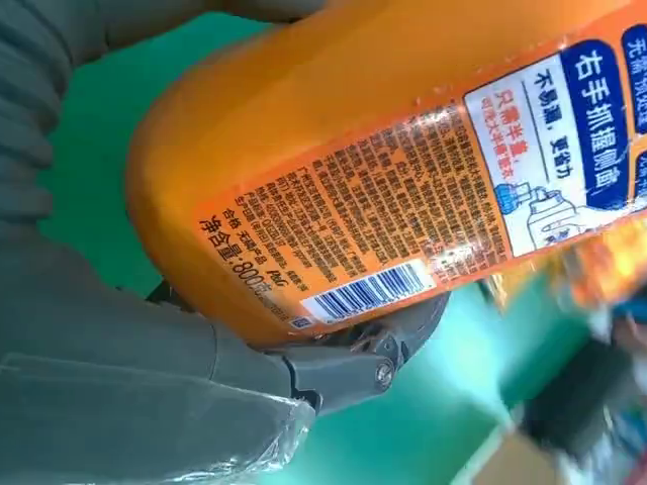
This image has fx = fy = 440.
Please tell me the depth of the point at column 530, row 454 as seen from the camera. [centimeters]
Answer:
Depth: 75.4cm.
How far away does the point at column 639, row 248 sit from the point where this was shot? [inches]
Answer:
Somewhere near 21.0in.
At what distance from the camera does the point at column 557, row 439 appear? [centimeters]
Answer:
Maybe 73.8cm.
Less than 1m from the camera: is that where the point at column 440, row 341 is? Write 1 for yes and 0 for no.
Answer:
1
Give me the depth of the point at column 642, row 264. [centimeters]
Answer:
It's roughly 55.7cm from the lens.
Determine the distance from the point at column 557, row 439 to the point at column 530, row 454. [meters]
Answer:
Just about 0.056m.
